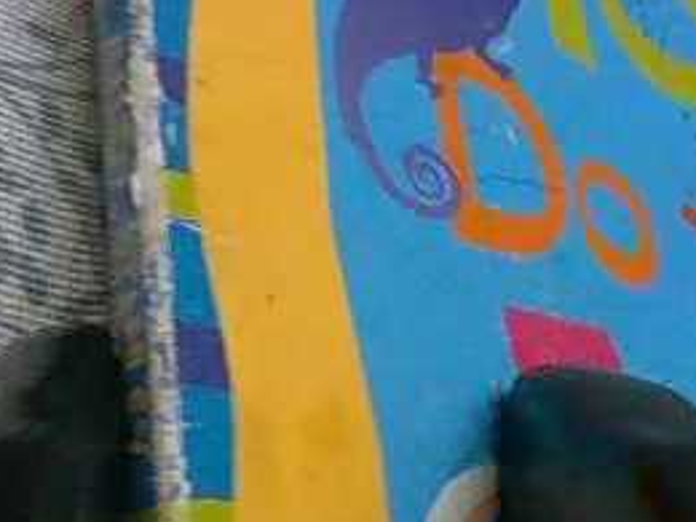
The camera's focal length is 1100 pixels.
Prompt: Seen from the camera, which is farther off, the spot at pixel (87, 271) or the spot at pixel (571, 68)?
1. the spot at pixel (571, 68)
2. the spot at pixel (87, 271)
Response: 1. the spot at pixel (571, 68)

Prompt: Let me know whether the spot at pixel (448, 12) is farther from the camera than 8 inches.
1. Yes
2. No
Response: 2. No

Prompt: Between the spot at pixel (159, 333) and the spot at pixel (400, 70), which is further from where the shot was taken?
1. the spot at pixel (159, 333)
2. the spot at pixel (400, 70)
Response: 2. the spot at pixel (400, 70)

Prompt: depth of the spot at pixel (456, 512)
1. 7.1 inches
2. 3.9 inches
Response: 2. 3.9 inches

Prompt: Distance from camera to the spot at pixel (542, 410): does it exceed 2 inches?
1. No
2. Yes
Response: 2. Yes

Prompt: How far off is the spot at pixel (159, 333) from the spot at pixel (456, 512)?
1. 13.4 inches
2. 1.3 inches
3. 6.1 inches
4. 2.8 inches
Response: 2. 1.3 inches

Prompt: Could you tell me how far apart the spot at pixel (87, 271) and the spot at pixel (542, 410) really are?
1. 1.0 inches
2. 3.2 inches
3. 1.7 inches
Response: 3. 1.7 inches

